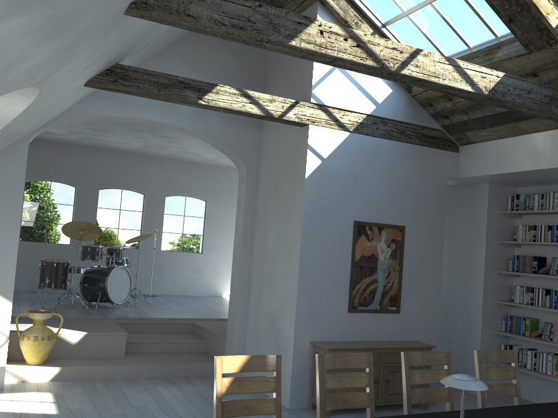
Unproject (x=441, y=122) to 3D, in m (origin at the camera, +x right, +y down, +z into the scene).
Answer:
(2.02, -1.07, 6.84)

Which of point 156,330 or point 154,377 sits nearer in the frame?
point 154,377

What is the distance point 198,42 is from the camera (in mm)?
6866

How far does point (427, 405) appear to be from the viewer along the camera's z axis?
6.29 metres

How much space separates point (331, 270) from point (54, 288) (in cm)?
486

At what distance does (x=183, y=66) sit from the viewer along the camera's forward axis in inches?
267

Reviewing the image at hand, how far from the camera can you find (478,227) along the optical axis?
7.34 metres

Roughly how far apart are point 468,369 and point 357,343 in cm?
209

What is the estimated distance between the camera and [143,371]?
6.70 meters

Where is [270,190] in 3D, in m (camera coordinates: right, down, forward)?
(-0.10, -0.23, 6.80)

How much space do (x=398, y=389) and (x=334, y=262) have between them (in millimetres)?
1573

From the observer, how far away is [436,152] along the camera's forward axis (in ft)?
22.6

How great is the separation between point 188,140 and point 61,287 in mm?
3203

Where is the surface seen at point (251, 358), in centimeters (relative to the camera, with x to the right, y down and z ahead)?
(-18, 98, 360)

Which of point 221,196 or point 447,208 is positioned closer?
point 447,208

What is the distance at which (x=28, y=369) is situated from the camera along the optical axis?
614 centimetres

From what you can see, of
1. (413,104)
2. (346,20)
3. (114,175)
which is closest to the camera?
(346,20)

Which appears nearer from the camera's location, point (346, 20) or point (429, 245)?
point (346, 20)

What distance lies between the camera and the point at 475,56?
587cm

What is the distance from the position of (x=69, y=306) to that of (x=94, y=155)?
3.60 m

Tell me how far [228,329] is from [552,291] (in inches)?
160

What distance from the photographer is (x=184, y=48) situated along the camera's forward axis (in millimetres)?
6781

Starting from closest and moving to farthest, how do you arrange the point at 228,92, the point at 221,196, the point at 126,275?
the point at 228,92
the point at 126,275
the point at 221,196
